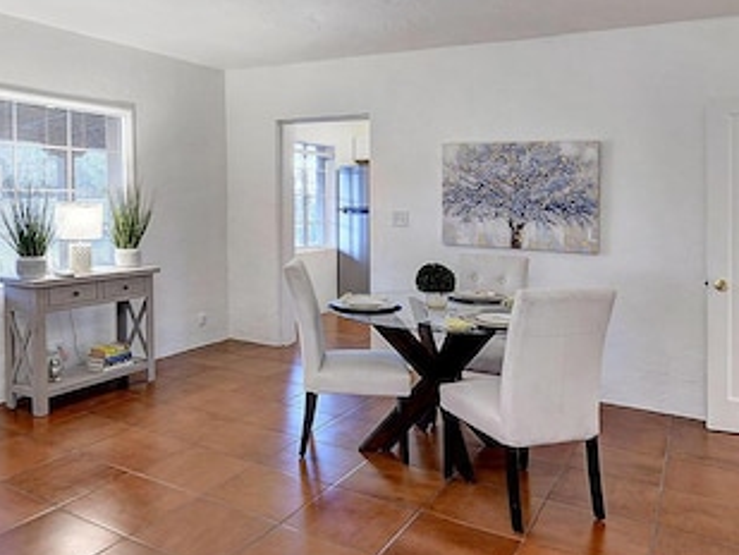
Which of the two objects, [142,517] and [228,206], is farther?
[228,206]

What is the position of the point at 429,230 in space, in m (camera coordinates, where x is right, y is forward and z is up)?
(0.41, 5.25, 0.34)

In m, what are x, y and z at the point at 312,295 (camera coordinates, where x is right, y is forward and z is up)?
(-0.30, 3.41, -0.09)

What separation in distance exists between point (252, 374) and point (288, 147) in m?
2.09

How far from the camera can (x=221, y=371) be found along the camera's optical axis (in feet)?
16.7

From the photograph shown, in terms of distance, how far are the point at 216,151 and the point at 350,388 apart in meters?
3.29

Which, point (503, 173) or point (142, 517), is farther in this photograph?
point (503, 173)

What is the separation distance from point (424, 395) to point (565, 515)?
2.77 ft

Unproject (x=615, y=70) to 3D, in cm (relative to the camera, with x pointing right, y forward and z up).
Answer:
(152, 464, 131)

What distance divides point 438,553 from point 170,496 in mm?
1181

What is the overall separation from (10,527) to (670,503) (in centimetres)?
276

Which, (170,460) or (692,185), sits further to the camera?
(692,185)

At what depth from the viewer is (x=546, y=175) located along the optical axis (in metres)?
4.81

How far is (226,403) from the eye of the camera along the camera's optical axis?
433 centimetres

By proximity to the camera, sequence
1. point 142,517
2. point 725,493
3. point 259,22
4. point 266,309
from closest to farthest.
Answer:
1. point 142,517
2. point 725,493
3. point 259,22
4. point 266,309

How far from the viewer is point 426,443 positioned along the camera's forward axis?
3747 millimetres

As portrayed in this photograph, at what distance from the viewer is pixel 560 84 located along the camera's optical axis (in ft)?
15.7

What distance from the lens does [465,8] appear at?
412 centimetres

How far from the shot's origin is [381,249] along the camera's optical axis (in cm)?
544

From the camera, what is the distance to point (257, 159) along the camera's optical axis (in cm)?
594

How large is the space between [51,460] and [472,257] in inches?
108

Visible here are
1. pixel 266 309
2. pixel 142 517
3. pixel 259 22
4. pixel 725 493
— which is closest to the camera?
pixel 142 517

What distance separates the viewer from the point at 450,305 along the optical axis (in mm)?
3683
